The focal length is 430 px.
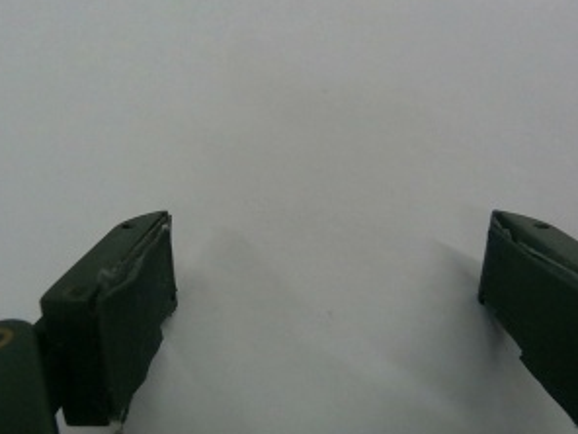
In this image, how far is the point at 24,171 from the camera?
5.01 inches

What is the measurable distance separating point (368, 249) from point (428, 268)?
0.017 meters

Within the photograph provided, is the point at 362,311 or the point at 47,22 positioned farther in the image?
the point at 47,22

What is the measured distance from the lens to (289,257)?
11.4cm

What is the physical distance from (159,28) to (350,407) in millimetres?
142

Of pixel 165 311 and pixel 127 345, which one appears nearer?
pixel 127 345

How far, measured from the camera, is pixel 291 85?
14.2 centimetres

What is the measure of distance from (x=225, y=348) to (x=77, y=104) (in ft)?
0.310

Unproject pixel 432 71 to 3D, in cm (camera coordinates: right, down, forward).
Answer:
(4.9, -5.0, 14.5)

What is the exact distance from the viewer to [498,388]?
0.099m

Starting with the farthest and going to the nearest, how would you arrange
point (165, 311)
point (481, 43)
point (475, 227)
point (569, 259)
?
point (481, 43)
point (475, 227)
point (165, 311)
point (569, 259)

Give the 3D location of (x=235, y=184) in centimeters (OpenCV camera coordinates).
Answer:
(-1.6, -0.9, 12.4)

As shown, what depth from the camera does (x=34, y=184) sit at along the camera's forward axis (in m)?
0.125

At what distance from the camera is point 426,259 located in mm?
113

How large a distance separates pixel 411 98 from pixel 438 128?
1.4cm

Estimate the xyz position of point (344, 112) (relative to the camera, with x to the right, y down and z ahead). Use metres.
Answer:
(0.018, -0.034, 0.136)

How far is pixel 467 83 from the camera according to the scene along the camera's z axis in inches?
5.59

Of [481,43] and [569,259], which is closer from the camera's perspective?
[569,259]

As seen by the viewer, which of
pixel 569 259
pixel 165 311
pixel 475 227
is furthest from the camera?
pixel 475 227

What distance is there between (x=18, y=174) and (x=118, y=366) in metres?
0.088

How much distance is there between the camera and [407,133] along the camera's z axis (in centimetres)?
13.2

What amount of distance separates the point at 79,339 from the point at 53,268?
0.059 m

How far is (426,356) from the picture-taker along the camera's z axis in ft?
0.335
